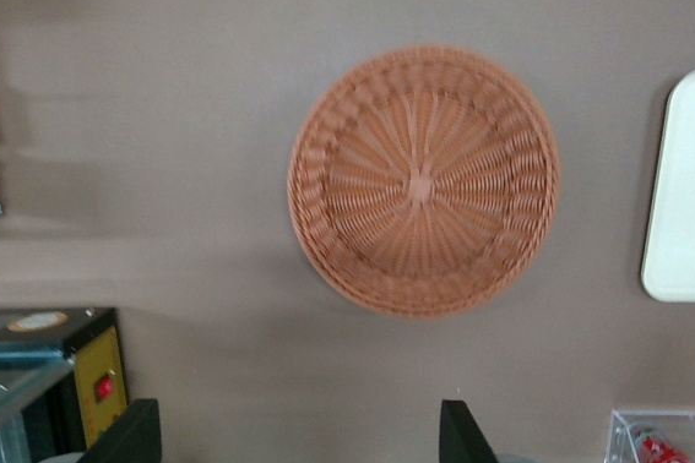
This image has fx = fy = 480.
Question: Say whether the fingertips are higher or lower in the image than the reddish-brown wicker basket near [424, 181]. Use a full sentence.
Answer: The fingertips are lower in the image.

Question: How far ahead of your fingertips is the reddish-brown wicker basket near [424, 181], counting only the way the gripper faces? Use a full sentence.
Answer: The approach-axis offset between the TCP and the reddish-brown wicker basket near [424, 181] is 411 millimetres.

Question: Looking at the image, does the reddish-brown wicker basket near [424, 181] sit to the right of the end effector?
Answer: yes

